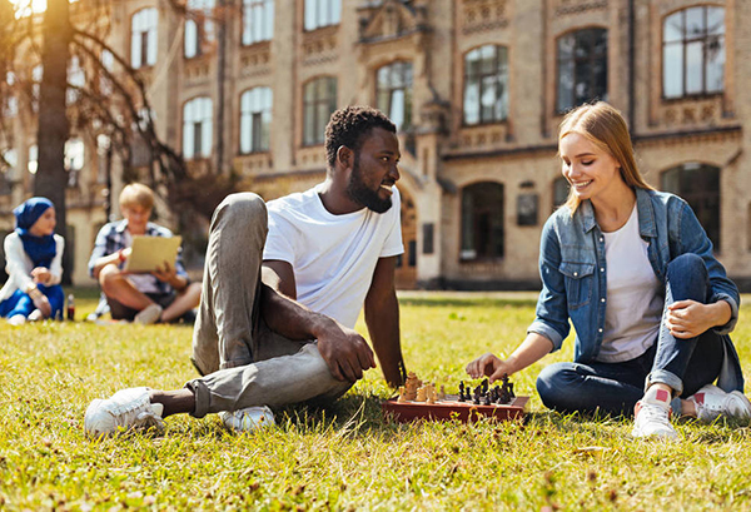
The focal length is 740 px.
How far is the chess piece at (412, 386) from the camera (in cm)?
333.4
